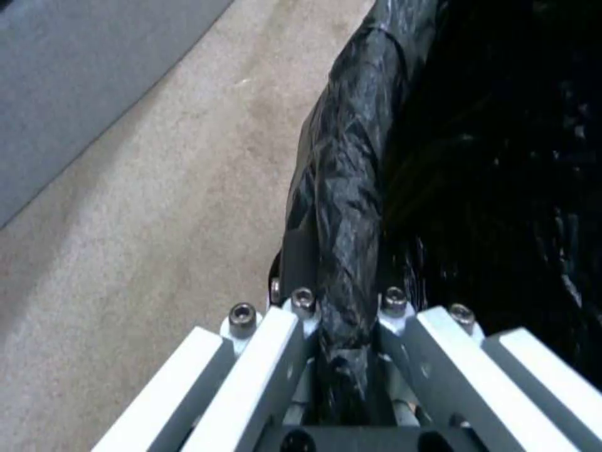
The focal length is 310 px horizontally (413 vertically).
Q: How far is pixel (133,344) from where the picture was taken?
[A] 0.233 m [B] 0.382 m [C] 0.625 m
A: B
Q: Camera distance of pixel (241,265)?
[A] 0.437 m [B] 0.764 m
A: A
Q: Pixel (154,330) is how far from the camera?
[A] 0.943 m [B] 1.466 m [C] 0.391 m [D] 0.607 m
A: C
